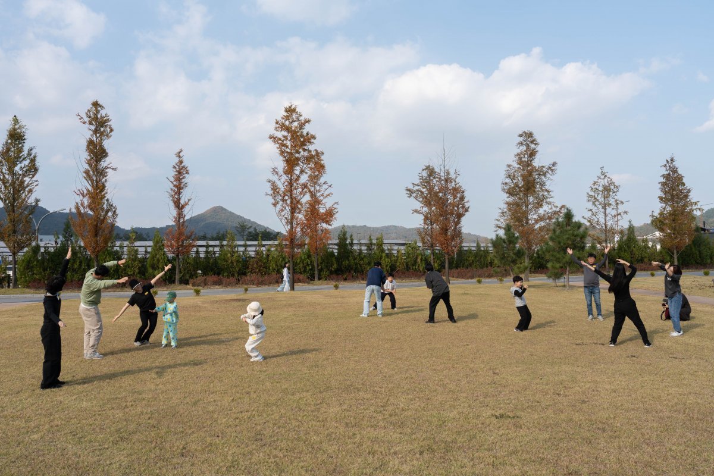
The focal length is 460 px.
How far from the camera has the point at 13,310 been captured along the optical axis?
56.0 ft

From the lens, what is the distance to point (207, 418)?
561 cm

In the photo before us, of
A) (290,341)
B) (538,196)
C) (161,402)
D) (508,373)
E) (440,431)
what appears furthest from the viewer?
(538,196)

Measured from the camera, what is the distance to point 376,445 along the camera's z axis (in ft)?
15.7

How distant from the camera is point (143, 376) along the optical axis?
7594 millimetres

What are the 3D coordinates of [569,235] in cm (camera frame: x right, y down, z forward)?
(1151, -11, 2489)

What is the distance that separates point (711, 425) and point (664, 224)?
40.1 metres

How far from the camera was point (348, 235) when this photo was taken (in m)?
43.7

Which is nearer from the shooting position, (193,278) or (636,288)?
(636,288)

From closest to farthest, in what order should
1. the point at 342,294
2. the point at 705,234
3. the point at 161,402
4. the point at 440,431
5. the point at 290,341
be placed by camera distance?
the point at 440,431
the point at 161,402
the point at 290,341
the point at 342,294
the point at 705,234

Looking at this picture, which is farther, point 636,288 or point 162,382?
point 636,288

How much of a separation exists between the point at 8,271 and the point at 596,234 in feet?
170

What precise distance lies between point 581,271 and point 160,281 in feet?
93.2

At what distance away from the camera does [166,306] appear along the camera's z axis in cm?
1018

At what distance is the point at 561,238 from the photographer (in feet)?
82.6

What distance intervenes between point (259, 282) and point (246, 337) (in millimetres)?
24556

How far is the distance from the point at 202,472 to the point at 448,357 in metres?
5.75

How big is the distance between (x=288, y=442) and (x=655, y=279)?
118 ft

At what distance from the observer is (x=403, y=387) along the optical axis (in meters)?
6.93

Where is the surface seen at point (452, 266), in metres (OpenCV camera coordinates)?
(9.20, 2.78, 44.31)

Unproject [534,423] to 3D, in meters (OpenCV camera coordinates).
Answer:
(2.08, 2.18, 5.38)

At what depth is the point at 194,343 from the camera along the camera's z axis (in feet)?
34.7

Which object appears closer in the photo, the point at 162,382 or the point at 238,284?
the point at 162,382
